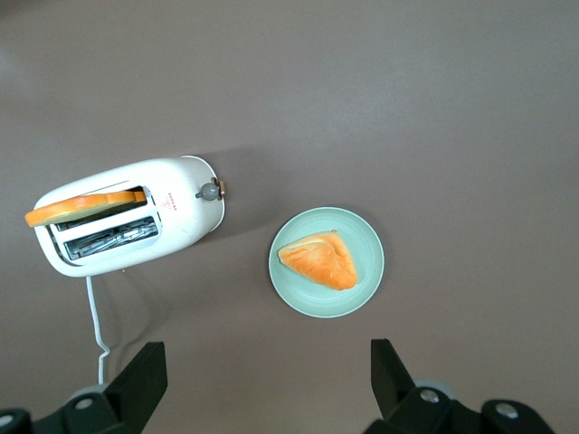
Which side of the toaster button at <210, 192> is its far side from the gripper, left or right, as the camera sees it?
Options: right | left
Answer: left
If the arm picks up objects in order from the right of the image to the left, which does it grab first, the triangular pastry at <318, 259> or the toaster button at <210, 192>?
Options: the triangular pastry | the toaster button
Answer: the triangular pastry
